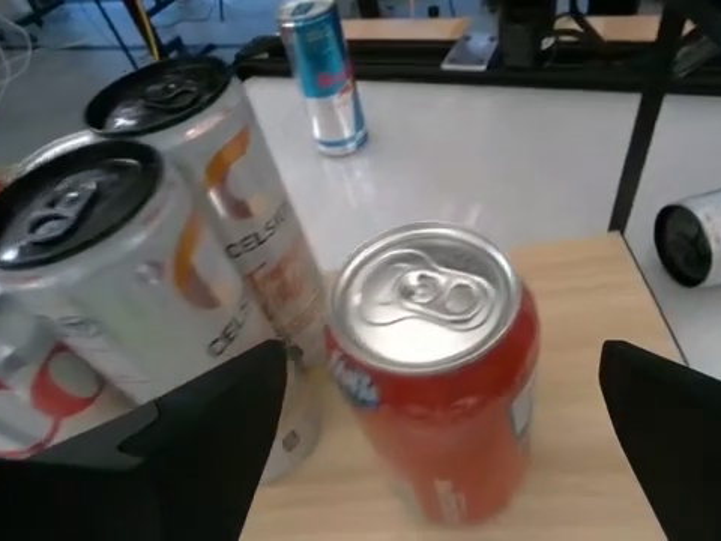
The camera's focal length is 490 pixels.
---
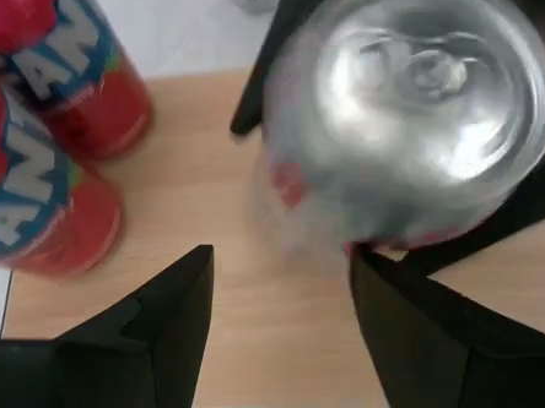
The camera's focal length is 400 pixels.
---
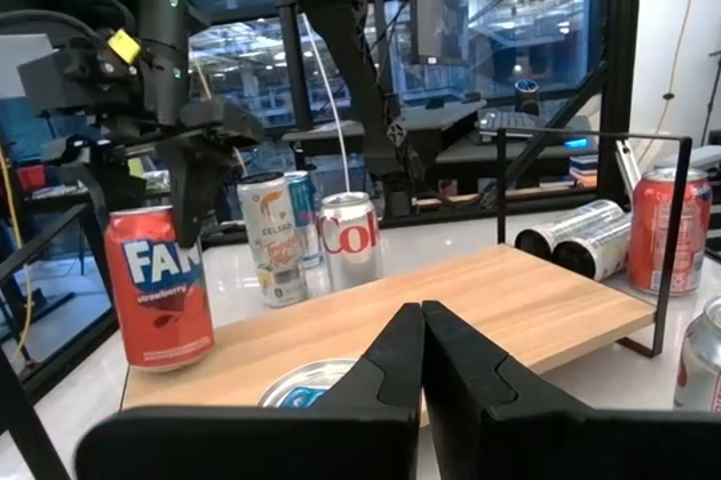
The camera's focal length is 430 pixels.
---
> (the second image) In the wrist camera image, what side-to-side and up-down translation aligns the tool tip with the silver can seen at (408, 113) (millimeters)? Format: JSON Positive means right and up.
{"right_mm": 25, "up_mm": 42}
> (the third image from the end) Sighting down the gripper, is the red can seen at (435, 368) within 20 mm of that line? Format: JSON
{"estimate": true}
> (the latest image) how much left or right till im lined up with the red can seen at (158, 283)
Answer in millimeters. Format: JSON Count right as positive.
{"right_mm": -171}
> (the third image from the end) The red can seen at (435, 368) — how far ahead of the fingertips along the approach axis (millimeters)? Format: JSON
{"estimate_mm": 8}
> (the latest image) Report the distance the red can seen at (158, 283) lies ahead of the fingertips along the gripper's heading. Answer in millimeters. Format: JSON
{"estimate_mm": 189}
